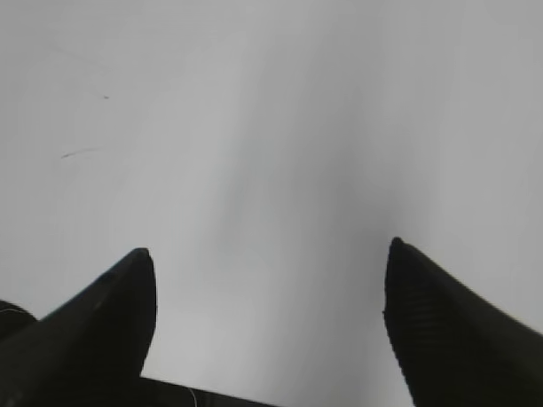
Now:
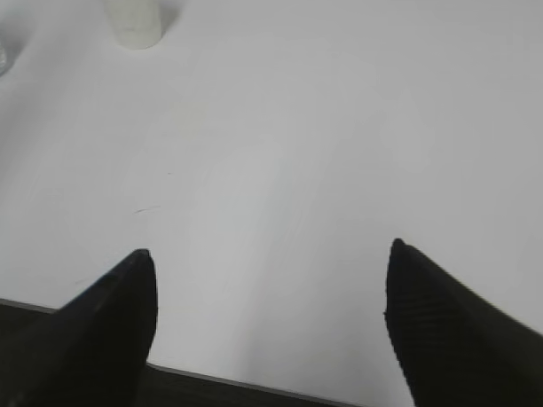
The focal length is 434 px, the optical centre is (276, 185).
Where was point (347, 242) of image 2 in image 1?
[349, 226]
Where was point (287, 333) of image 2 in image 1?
[261, 343]
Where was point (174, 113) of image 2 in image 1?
[127, 2]
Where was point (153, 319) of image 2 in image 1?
on the gripper
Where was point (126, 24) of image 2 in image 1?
out of view
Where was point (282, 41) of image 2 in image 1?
out of view
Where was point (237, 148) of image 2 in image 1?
[216, 71]
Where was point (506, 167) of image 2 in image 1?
out of view
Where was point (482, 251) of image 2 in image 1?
[518, 248]
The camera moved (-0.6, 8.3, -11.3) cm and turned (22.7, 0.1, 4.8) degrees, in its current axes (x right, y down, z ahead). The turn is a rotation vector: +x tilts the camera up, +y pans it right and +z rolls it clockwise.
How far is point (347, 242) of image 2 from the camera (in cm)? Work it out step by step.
In image 1: (349, 226)
Lens distortion: small
With the camera's turn undone = (349, 226) rotated by (-22.7, -0.1, -4.8) degrees = (369, 409)
Disparity in y = 409 - 242 = 167 px
Pixels from centre = 409 - 185 = 224 px
Depth = (focal length × move down - pixels from centre × move ahead) / disparity = (434 × 8.3 - 224 × (-11.3)) / 167 = (3602.2 - (-2531.2)) / 167 = 6133.4 / 167 = 36.7 cm
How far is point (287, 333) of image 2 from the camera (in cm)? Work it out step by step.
In image 1: (261, 343)
Lens distortion: small
With the camera's turn undone = (261, 343) rotated by (-22.7, -0.1, -4.8) degrees = (282, 586)
Disparity in y = 586 - 333 = 253 px
Pixels from centre = 586 - 185 = 401 px
Depth = (focal length × move down - pixels from centre × move ahead) / disparity = (434 × 8.3 - 401 × (-11.3)) / 253 = (3602.2 - (-4531.3)) / 253 = 8133.5 / 253 = 32.1 cm
